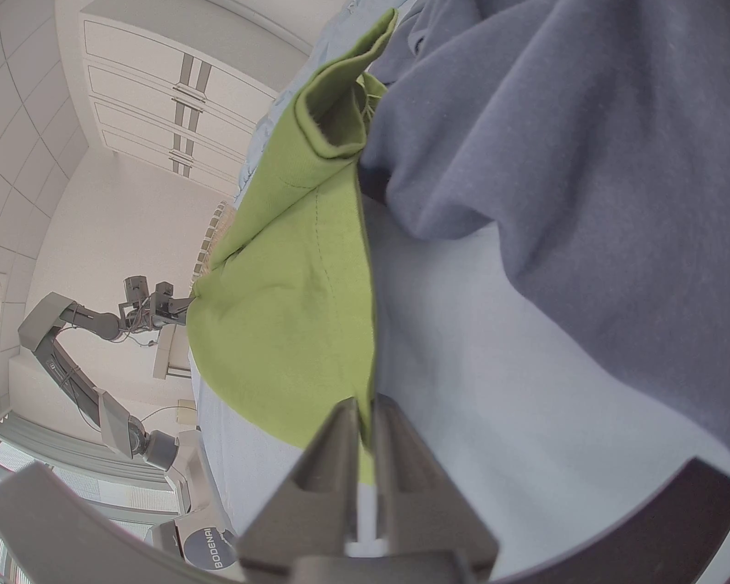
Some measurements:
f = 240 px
[INFO] closer: the surface at 189,166 or the surface at 201,133: the surface at 201,133
[INFO] far object the surface at 459,377 vs the surface at 289,228: the surface at 289,228
[INFO] farther target (the surface at 455,445, the surface at 213,110): the surface at 213,110
[INFO] sensor-to-surface at 230,185 distance: 199.1 cm
